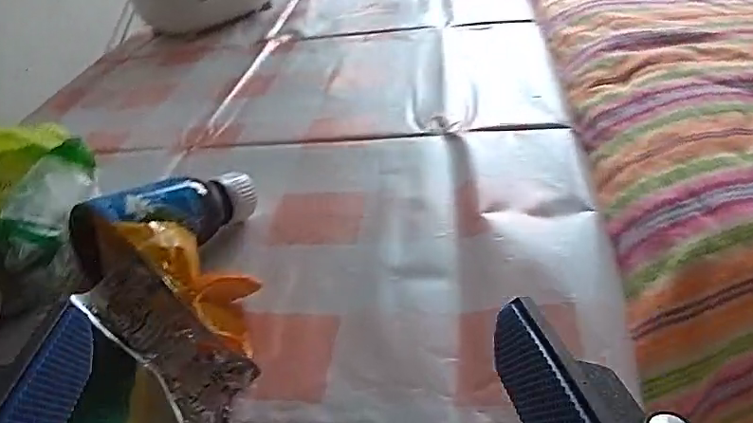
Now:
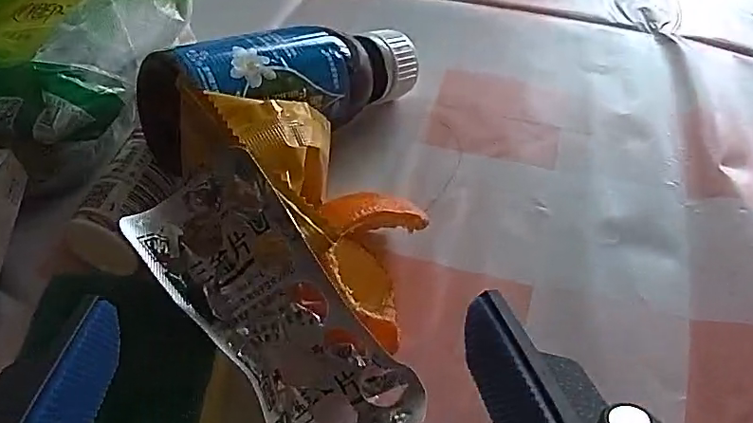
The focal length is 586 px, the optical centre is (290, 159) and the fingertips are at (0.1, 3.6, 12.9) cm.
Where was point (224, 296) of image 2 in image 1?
[137, 338]
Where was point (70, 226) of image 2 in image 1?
[35, 324]
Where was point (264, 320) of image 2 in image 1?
[162, 347]
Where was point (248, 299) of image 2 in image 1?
[151, 336]
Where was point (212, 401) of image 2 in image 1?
[138, 397]
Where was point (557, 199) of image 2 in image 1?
[358, 261]
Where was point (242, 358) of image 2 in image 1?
[153, 367]
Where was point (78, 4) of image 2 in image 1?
[22, 178]
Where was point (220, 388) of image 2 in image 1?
[143, 394]
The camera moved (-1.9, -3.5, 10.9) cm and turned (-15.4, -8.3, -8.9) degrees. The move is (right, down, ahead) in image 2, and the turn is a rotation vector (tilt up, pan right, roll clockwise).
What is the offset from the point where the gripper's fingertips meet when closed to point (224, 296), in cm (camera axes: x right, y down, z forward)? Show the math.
Match in image 1: (137, 338)
Lens distortion: small
Without the rotation = (137, 338) rotated by (15.4, 8.3, 8.9) degrees = (217, 156)
Parallax in y = 156 - 296 = -140 px
Pixels from centre = 156 - 159 = -3 px
Depth = (focal length * move down - pixels from centre * move ahead) / parallax = (586 * (-3.5) - (-3) * 10.9) / (-140) = (-2051 - (-32.7)) / (-140) = -2018.3 / (-140) = 14.4 cm
Right of the camera: about -1.7 cm
Down from the camera: about 3.5 cm
Offset = (right, down, depth) - fingertips = (-1.7, 3.5, 14.4) - (0.1, 3.6, 12.9) = (-1.8, -0.1, 1.5) cm
Would the fingertips close on that exact spot? maybe
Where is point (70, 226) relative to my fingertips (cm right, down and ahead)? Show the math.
Match in image 1: (35, 324)
Lens distortion: too large to triangulate
Depth: about 18.9 cm
Right of the camera: about -7.5 cm
Down from the camera: about 2.3 cm
Offset = (right, down, depth) - fingertips = (-7.5, 2.3, 18.9) - (0.1, 3.6, 12.9) = (-7.6, -1.3, 6.0) cm
Would the fingertips close on that exact spot? no
